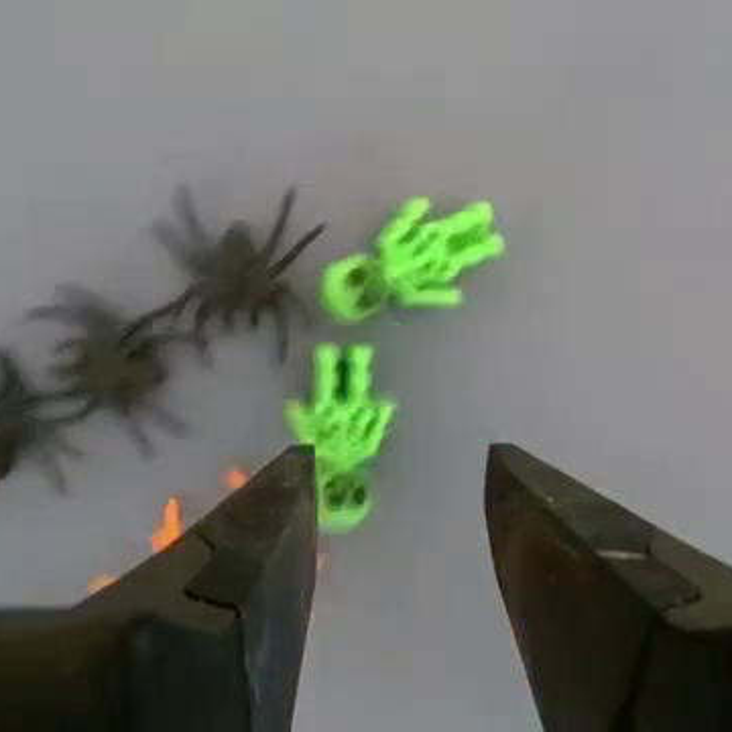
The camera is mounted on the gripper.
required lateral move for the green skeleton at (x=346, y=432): Left
